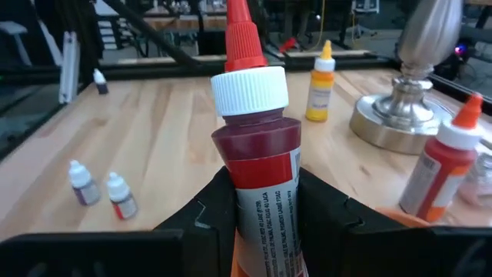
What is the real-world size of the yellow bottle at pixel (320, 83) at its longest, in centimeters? 11.9
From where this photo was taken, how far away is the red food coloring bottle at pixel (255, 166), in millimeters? 81
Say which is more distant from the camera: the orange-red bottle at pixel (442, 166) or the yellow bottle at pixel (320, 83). yellow bottle
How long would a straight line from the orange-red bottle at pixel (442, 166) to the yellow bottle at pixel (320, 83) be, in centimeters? 20.1
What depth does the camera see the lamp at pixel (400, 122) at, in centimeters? 32.9
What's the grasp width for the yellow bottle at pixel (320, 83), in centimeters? 3.3
